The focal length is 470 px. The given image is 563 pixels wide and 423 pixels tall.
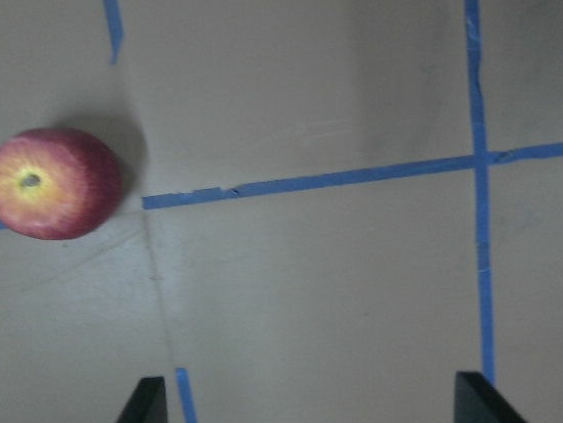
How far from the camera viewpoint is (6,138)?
0.339 meters

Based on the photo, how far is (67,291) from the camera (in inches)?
14.39

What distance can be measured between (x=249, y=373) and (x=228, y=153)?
178 mm

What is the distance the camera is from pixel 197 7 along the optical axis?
0.320 m

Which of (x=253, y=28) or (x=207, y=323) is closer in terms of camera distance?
(x=253, y=28)

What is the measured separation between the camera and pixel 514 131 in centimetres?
34.2

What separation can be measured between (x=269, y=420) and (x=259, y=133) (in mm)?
236

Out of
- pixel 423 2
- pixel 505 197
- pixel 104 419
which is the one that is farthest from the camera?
pixel 104 419

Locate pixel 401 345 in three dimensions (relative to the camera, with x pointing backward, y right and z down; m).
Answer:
(-0.380, 0.095, 0.107)

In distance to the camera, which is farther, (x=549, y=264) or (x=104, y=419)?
(x=104, y=419)

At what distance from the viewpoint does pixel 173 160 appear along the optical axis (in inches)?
13.53

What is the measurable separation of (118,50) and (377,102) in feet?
0.602

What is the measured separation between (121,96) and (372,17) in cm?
18.2

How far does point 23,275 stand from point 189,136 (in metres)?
0.169

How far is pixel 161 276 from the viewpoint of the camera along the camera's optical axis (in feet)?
1.192

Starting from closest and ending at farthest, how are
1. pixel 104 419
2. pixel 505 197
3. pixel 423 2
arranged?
pixel 423 2 → pixel 505 197 → pixel 104 419

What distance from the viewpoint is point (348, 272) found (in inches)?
14.34

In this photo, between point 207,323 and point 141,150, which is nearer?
point 141,150

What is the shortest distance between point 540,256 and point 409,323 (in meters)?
0.110

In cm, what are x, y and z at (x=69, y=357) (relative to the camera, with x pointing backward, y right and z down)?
(-37.8, -17.0, 11.7)

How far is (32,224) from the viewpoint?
0.289 metres

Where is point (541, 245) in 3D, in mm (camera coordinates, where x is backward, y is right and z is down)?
(-362, 196, 26)

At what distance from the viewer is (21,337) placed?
0.374 m
